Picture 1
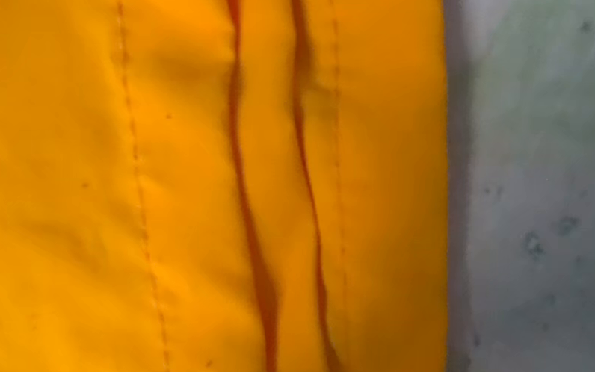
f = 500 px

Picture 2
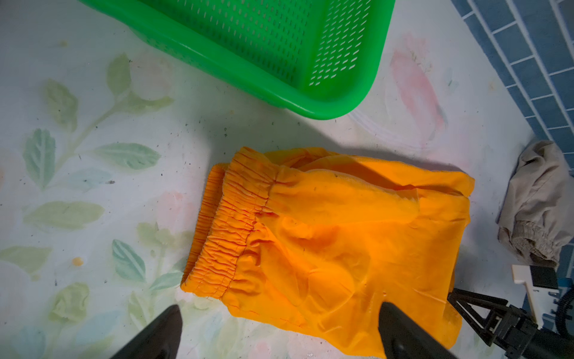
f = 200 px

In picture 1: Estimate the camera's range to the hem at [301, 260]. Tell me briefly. About 9.0 centimetres.
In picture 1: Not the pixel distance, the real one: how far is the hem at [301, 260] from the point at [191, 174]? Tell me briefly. Close to 2.4 centimetres.
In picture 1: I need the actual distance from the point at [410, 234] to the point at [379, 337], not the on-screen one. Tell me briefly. Roughly 1.8 centimetres.
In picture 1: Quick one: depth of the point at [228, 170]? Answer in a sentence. The point at [228, 170] sits about 9.0 centimetres away.
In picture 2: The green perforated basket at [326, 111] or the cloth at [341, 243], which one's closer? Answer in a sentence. The nearer one is the green perforated basket.
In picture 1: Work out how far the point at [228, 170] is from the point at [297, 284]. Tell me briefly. About 2.2 centimetres, straight-line.
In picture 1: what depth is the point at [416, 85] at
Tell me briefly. Close to 8.3 centimetres.
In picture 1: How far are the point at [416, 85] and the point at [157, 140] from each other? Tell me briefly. Approximately 4.4 centimetres.
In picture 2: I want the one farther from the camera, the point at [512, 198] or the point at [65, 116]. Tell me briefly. Farther: the point at [512, 198]
